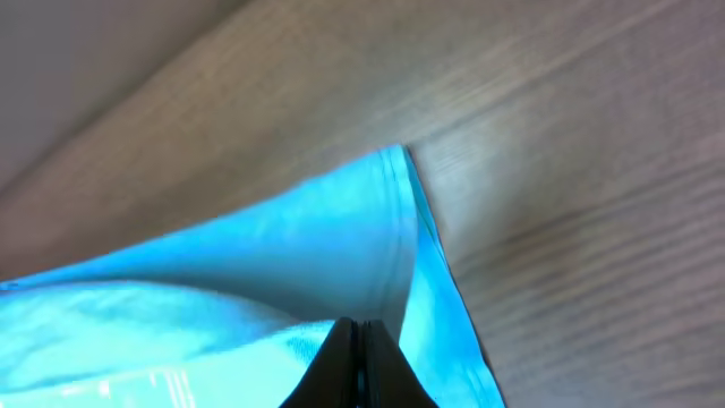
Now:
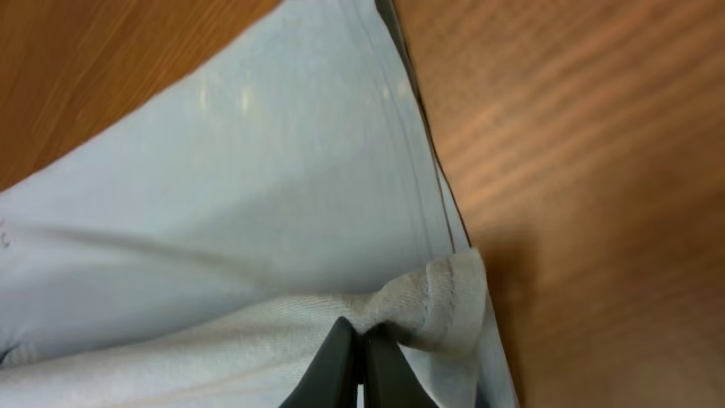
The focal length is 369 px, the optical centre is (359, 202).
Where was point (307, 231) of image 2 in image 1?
out of view
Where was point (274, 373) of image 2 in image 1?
out of view
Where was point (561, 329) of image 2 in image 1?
out of view
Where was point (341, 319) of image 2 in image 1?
on the gripper
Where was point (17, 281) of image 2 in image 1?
out of view
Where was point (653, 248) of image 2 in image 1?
out of view
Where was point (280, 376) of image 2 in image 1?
out of view
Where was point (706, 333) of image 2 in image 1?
out of view
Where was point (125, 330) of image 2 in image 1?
out of view
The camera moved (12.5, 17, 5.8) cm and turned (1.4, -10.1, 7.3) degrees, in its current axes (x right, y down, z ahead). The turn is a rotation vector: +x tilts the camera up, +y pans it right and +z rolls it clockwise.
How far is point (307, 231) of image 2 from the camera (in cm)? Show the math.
Same point in image 1: out of view, so can't triangulate
Depth ≈ 18.7 cm
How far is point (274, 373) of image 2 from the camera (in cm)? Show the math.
Same point in image 1: out of view, so can't triangulate
Depth ≈ 18.2 cm
